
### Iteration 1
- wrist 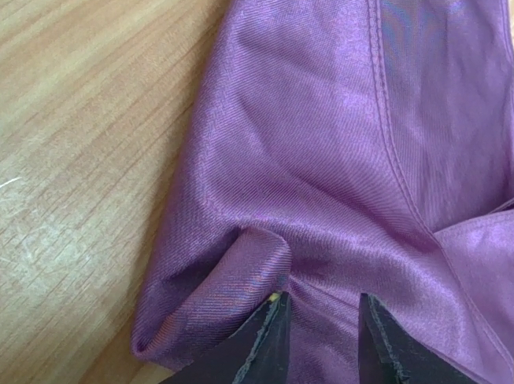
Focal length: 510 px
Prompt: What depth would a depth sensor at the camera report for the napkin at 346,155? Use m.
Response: Its depth is about 0.192m.


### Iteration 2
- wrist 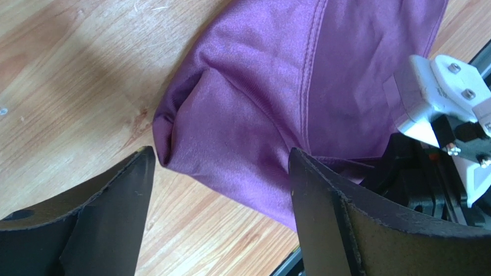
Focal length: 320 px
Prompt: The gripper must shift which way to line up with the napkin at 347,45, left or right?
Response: Right, that's it.


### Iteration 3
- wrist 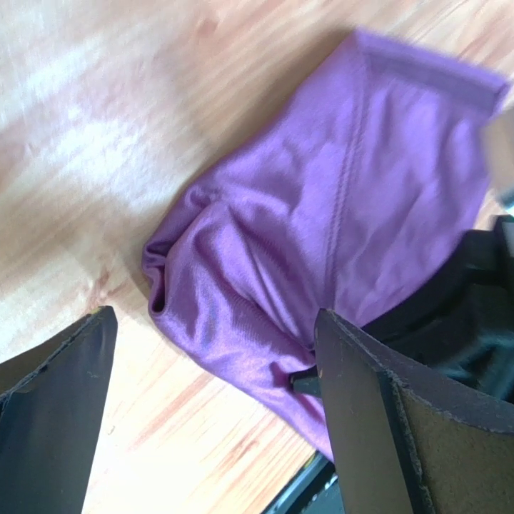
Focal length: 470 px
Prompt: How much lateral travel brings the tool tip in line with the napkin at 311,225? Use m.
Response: 0.048m right to line up with the napkin at 311,225.

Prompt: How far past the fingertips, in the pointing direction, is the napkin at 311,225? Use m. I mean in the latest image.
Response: About 0.084m.

